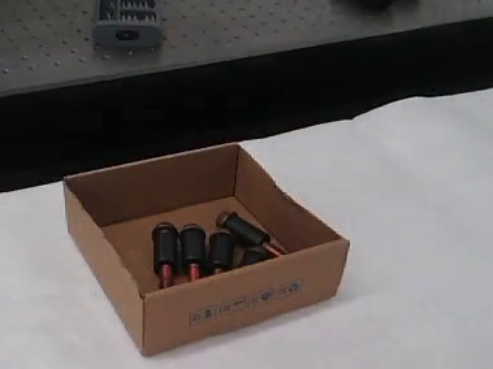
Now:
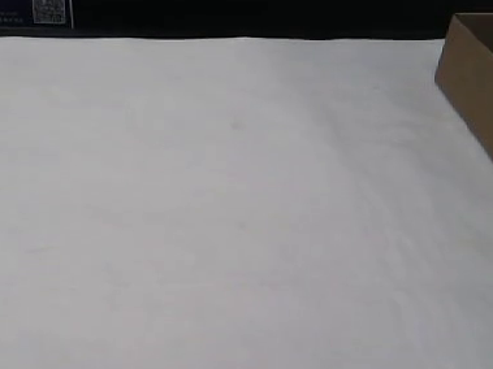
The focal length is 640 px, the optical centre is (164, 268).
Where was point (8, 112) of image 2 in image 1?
out of view
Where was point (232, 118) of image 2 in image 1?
out of view
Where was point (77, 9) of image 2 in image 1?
out of view
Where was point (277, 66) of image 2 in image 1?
out of view
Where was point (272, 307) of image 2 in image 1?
out of view
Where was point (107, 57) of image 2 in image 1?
out of view
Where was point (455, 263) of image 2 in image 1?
out of view
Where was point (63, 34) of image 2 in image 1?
out of view
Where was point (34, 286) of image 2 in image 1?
out of view
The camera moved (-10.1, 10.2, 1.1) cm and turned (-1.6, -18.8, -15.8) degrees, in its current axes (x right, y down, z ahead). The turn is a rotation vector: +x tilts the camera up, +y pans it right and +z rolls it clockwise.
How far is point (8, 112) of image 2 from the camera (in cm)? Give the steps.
Same point in image 1: out of view, so can't triangulate
Estimated depth ≈ 43.4 cm
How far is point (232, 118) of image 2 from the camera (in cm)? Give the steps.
Same point in image 1: out of view, so can't triangulate
Estimated depth ≈ 43.4 cm
